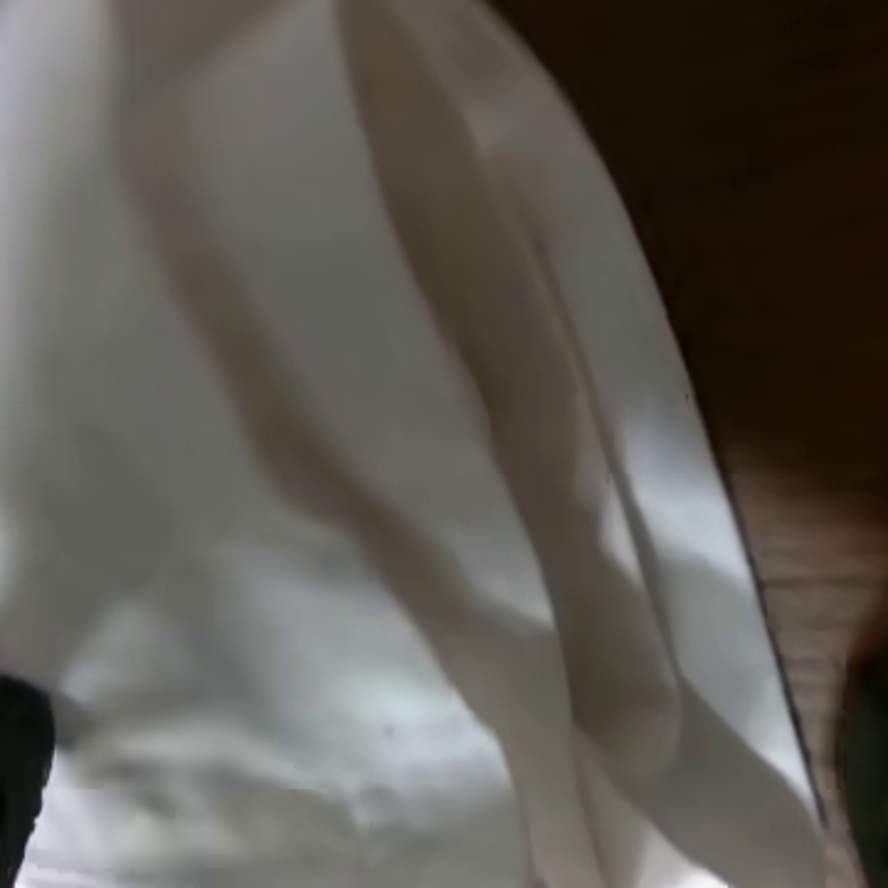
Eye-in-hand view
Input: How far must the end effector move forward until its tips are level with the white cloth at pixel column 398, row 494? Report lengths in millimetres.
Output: 15 millimetres
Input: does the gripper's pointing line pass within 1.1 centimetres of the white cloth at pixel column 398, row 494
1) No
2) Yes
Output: 1
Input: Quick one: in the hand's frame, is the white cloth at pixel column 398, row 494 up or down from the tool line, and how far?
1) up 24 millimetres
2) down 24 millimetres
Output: 1
